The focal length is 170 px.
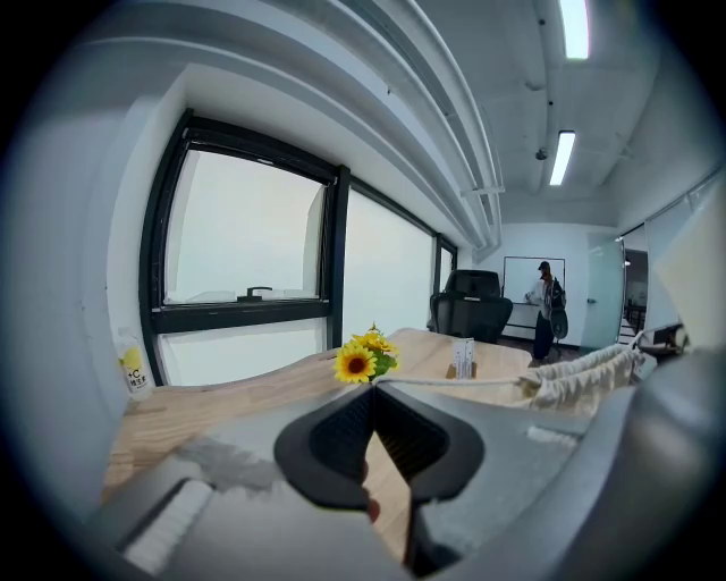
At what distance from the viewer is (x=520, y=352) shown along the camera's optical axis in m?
0.680

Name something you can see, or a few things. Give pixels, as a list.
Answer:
- cord (454, 381)
- gathered bag (577, 376)

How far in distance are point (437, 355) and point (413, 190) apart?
1.150 metres

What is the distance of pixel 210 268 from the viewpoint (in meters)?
0.587

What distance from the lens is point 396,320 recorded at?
1.614m

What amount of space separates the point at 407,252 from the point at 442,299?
827 millimetres

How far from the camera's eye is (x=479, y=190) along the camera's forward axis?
1257mm

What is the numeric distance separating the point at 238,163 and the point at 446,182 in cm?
157.6

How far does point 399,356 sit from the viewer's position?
2.302 ft

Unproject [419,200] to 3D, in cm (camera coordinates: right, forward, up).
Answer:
(43.6, 130.5, 79.7)

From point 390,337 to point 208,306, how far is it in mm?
909

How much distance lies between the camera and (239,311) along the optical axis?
2.116ft

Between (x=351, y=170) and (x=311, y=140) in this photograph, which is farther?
(x=351, y=170)

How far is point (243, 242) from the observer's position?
0.678 metres

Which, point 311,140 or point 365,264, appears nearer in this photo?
point 311,140

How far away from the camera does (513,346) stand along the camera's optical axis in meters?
2.431

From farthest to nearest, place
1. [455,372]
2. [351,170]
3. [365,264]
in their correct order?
[365,264] → [351,170] → [455,372]

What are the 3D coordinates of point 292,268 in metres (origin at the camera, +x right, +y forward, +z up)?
(-0.408, 0.876, 0.142)
